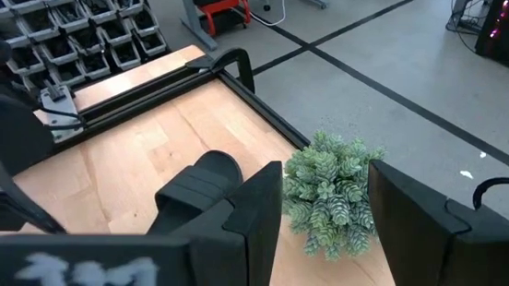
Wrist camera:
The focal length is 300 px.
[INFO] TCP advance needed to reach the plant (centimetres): 18.2
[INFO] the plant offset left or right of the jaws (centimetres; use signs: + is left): -2.2
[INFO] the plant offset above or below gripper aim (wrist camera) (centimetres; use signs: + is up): -11.5
